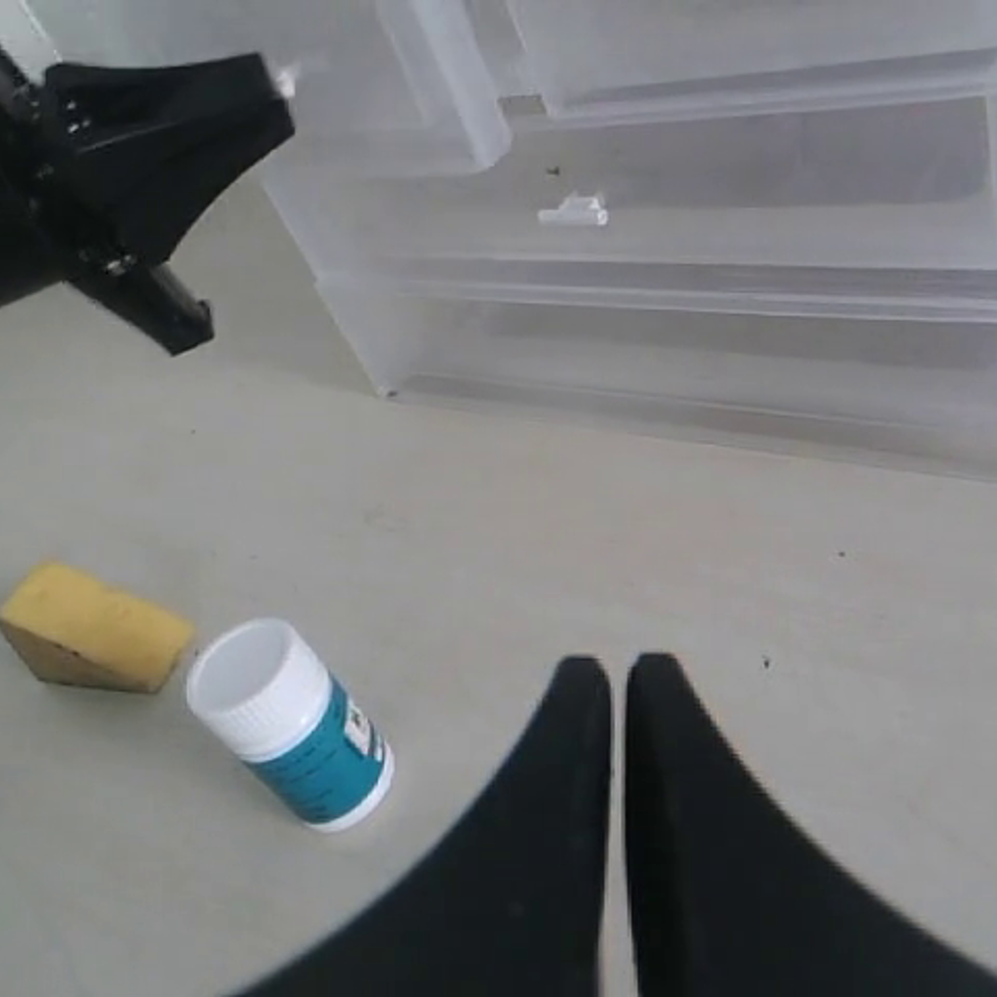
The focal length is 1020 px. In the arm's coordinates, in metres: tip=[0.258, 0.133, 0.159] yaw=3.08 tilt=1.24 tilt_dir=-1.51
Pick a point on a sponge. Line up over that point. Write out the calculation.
Sponge: pixel (79, 632)
Going straight down, the gripper lands: below the image
Offset right in the image ≈ -0.281 m
Offset up in the image ≈ 0.207 m
Image right, in the arm's axes = (cos(yaw), sin(yaw)) = (cos(3.08), sin(3.08)) = (-0.998, 0.062)
Image up, in the arm's axes = (-sin(yaw), cos(yaw)) = (-0.062, -0.998)
Move = offset right × image right + offset up × image up = -0.281 × (-0.998, 0.062) + 0.207 × (-0.062, -0.998) = (0.268, -0.224) m
Target = tip + move = (0.258, 0.133) + (0.268, -0.224) = (0.526, -0.091) m
Distance to move = √(0.268² + (-0.224)²) = 0.349 m
Lined up already (within 0.02 m)? 0.349 ≥ 0.02, so no
